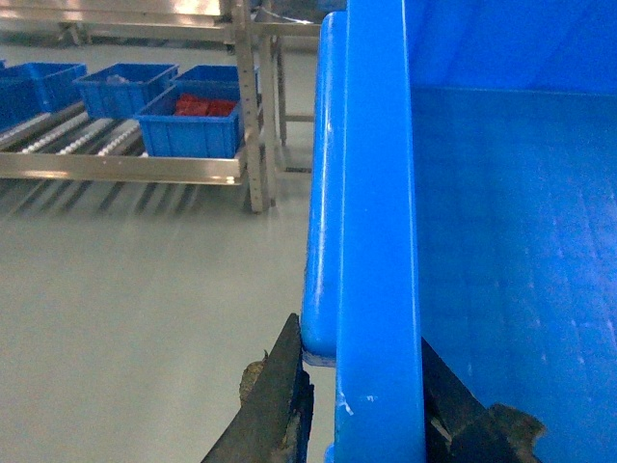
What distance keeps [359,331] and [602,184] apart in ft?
0.92

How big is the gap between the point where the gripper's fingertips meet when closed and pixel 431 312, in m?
0.15

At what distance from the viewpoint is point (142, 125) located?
1355mm

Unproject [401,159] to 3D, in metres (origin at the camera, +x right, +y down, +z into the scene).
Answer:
(0.017, -0.017, 0.081)

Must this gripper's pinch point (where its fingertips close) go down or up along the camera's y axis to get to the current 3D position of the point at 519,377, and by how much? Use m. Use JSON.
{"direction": "down", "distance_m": 0.053}

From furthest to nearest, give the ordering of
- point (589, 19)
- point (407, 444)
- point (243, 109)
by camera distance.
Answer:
1. point (243, 109)
2. point (589, 19)
3. point (407, 444)

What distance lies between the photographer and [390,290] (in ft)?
0.24

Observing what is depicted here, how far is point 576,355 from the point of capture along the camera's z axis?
0.22 m

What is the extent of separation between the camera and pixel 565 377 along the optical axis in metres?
0.21

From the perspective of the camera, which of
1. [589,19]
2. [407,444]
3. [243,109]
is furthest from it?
[243,109]

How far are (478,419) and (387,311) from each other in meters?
0.02

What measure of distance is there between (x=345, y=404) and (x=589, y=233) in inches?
10.18

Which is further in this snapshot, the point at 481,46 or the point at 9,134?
the point at 9,134

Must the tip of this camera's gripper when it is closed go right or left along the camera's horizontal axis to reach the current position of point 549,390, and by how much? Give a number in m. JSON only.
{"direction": "right", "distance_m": 0.115}

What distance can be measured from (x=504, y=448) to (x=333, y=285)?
0.04 m

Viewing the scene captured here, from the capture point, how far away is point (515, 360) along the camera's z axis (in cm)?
21.5

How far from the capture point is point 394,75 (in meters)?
0.09

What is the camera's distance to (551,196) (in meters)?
0.26

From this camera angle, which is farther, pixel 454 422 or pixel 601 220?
pixel 601 220

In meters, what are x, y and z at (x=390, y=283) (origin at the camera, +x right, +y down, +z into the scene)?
(0.014, 0.008, 0.073)

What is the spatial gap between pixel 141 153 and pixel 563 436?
1.59 meters

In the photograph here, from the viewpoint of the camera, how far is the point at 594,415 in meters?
0.21

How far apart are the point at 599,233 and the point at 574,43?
5.07 inches

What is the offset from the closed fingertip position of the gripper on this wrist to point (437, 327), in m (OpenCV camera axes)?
(0.061, 0.029, 0.128)

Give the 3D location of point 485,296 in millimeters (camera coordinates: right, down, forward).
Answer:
(101, 34, 234)

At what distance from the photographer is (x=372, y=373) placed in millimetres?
68
